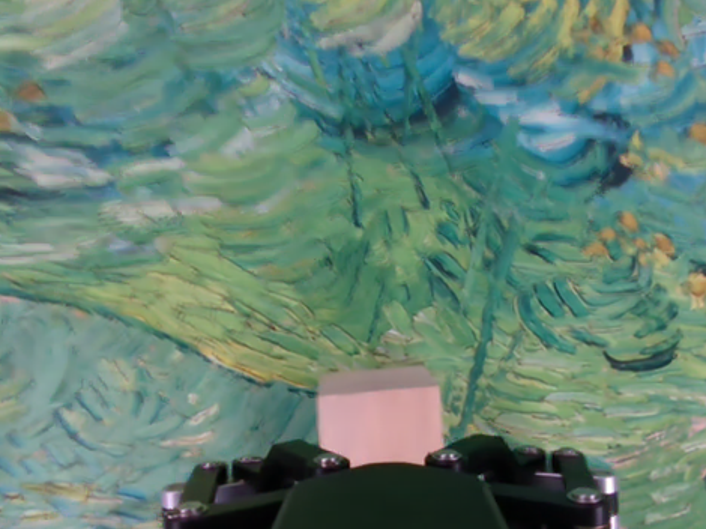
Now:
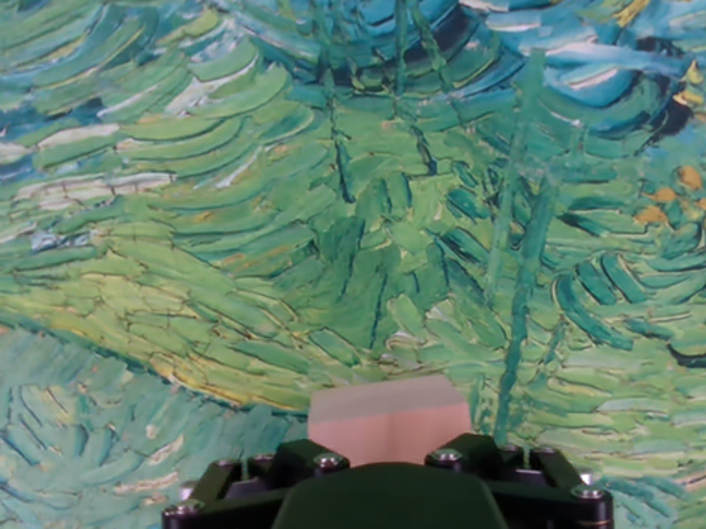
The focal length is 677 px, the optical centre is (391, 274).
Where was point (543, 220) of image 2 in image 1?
[510, 248]
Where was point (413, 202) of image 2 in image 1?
[409, 230]
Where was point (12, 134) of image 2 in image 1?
[102, 164]
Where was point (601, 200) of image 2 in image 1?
[557, 235]
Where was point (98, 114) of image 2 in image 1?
[169, 152]
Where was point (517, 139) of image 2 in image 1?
[494, 185]
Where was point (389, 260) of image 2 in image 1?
[386, 274]
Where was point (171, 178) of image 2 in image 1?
[223, 203]
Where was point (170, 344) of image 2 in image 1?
[212, 331]
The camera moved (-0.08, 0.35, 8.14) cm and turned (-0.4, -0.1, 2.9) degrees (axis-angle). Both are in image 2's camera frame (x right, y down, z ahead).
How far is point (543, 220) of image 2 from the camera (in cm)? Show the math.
In image 1: (510, 248)
Lens distortion: small
With the camera's turn undone = (510, 248) rotated by (0.4, 0.1, -2.9) degrees = (510, 237)
Disparity in x = 510 - 543 = -33 px
Pixels from centre = 510 - 391 = 119 px
Depth = (focal length · move right - pixels from centre · move ahead) / disparity = (677 · (-0.08) - 119 · 8.14) / (-33) = (-54.16 - 968.66) / (-33) = -1022.82 / (-33) = 31.0 cm
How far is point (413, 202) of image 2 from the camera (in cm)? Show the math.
In image 1: (409, 230)
Lens distortion: small
With the camera's turn undone = (409, 230) rotated by (0.4, 0.1, -2.9) degrees = (408, 224)
Disparity in y = 224 - 202 = 22 px
Pixels from centre = 224 - 274 = -50 px
Depth = (focal length · move down - pixels from centre · move ahead) / disparity = (677 · 0.35 - (-50) · 8.14) / 22 = (236.95 - (-407)) / 22 = 643.95 / 22 = 29.3 cm
